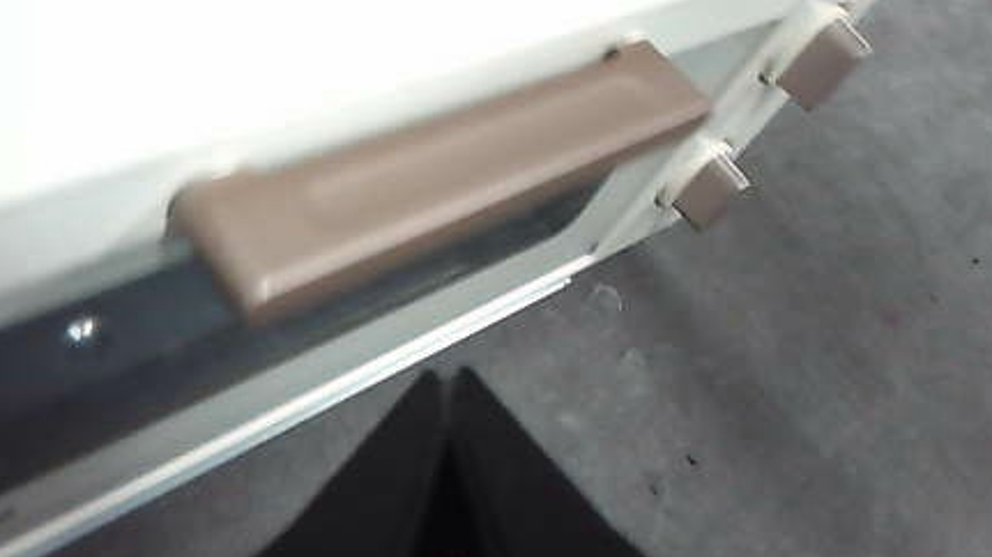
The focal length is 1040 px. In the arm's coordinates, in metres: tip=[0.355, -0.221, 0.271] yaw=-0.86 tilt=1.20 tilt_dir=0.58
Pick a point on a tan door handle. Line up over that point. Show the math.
Tan door handle: pixel (447, 164)
Going straight down, the gripper lands at: (378, 543)
Error right in the image ≈ 0.012 m
Error up in the image ≈ 0.085 m
Image right, in the arm's axes = (cos(yaw), sin(yaw)) = (cos(-0.86), sin(-0.86)) = (0.652, -0.758)
Image up, in the arm's axes = (-sin(yaw), cos(yaw)) = (0.758, 0.652)
Move = error right * image right + error up * image up = 0.012 * (0.652, -0.758) + 0.085 * (0.758, 0.652) = (0.072, 0.046) m
New position = tip + move = (0.355, -0.221) + (0.072, 0.046) = (0.427, -0.175) m
Distance to move = sqrt(0.072^2 + 0.046^2) = 0.085 m
Lined up already (within 0.02 m)? 0.085 >= 0.02, so no
